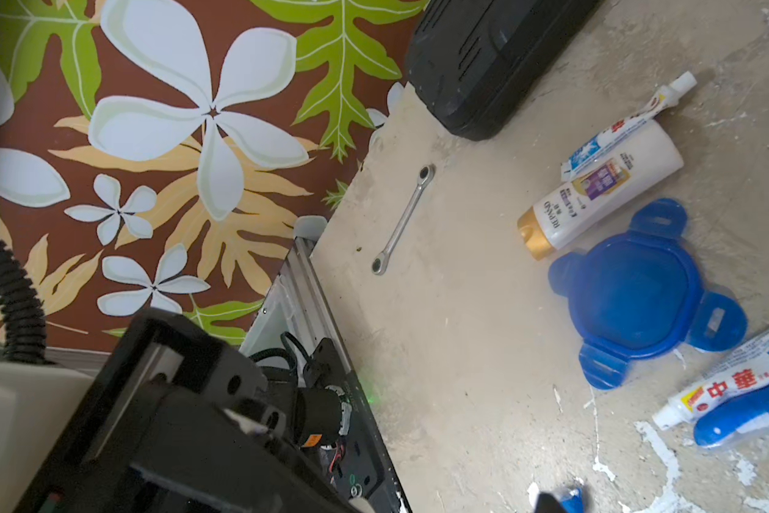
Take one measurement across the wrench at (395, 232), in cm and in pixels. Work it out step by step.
True size ≈ 14.0 cm
Edges: (375, 274), (430, 164)
Size in pixels = √((430 - 375)² + (274 - 164)²) = 123 px
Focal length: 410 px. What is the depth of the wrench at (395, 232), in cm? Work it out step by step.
Depth = focal length × true size / size in pixels = 410 × 14.0 / 123 = 46.7 cm
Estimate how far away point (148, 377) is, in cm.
12.7
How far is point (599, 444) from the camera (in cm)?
29.4
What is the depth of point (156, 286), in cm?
63.5
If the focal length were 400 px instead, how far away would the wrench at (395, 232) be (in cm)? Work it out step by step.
Depth = focal length × true size / size in pixels = 400 × 14.0 / 123 = 45.5 cm
